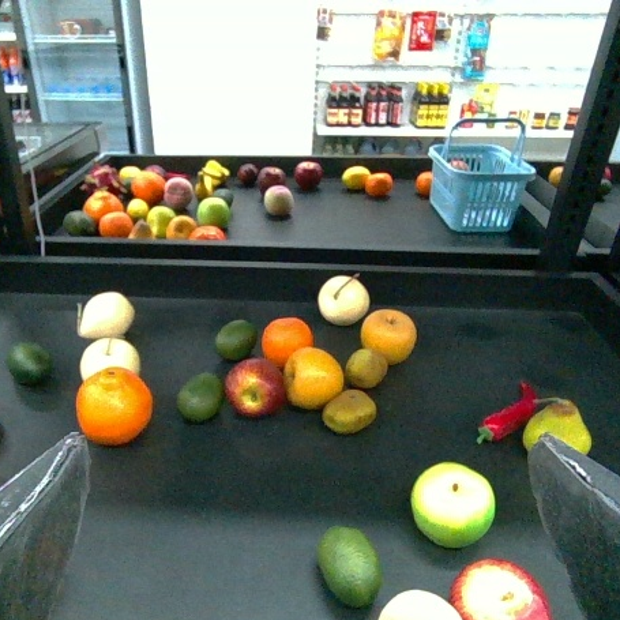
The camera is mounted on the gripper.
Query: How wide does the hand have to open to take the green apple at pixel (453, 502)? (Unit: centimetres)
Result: 8cm
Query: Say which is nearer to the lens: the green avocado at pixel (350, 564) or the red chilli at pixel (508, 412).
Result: the green avocado
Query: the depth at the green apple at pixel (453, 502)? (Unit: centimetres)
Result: 54cm
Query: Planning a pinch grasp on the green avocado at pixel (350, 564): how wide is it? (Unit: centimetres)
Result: 5cm
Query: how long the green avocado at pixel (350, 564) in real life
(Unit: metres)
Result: 0.07m
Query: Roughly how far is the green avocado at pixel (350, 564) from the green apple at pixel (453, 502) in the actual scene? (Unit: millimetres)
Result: 124mm
